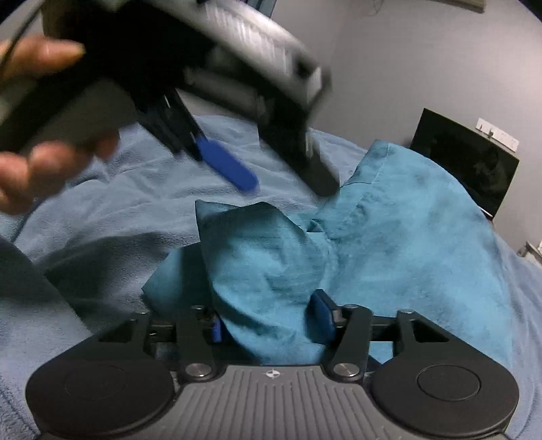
Input: what is distance of the spot at [368, 415] to the camera
Use a full sentence.
Output: The photo places the spot at [368, 415] at a depth of 0.04 meters.
Input: Which one is more distant from the lens: the spot at [427, 84] or the spot at [363, 142]? Use a full sentence.
Output: Checking the spot at [427, 84] against the spot at [363, 142], the farther from the camera turns out to be the spot at [363, 142].
Input: Of the two, the spot at [279, 182] and the spot at [444, 61], which is closest to the camera? Use a full sentence.
Output: Between the spot at [279, 182] and the spot at [444, 61], the lens is nearest to the spot at [279, 182].
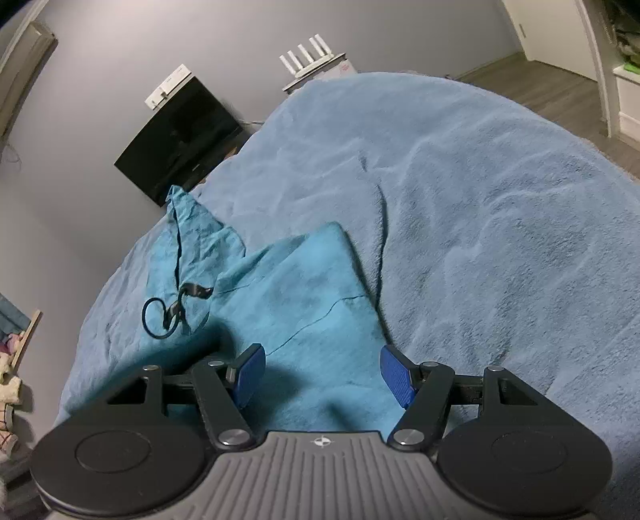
Input: what is distance of the spot at [522, 455] to the camera
Use a full sentence.
Output: The photo places the spot at [522, 455] at a depth of 0.04 meters.
Input: Which one is more distant from the lens: the spot at [539, 214] or the teal garment seen at [303, 296]? Use a full sentence.
Output: Checking the spot at [539, 214] against the teal garment seen at [303, 296], the farther from the camera turns out to be the teal garment seen at [303, 296].
Input: Of the two, the blue fleece blanket seen at [499, 208] and the black monitor seen at [180, 140], which is closest to the camera? Use a full sentence.
Output: Between the blue fleece blanket seen at [499, 208] and the black monitor seen at [180, 140], the lens is nearest to the blue fleece blanket.
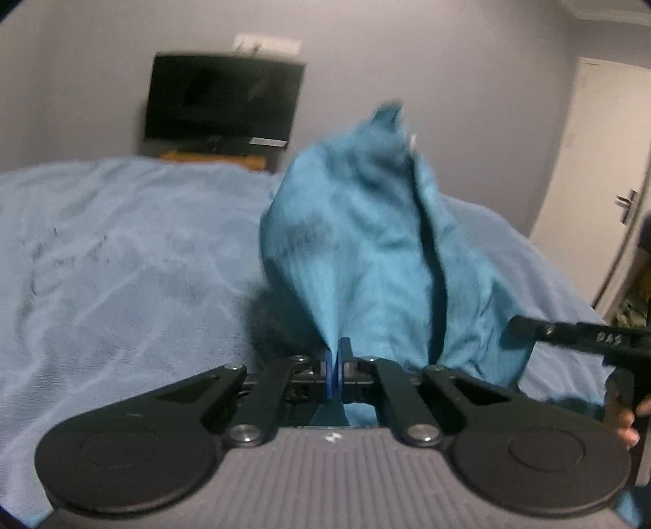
Input: what is distance of the grey wall seen at [468, 81] to the camera
Use a full sentence.
Output: The photo places the grey wall seen at [468, 81] at a depth of 1.56 meters.
Input: Which one is more distant from the lens: the spot at [379, 63] or the spot at [190, 179]? Use a full sentence.
Output: Checking the spot at [379, 63] against the spot at [190, 179], the farther from the camera turns out to be the spot at [379, 63].
Input: Of the two, the dark flat screen seen at [222, 102] and the light blue fleece blanket seen at [122, 252], which is closest to the camera? Use a full sentence.
Output: Between the dark flat screen seen at [222, 102] and the light blue fleece blanket seen at [122, 252], the lens is nearest to the light blue fleece blanket.
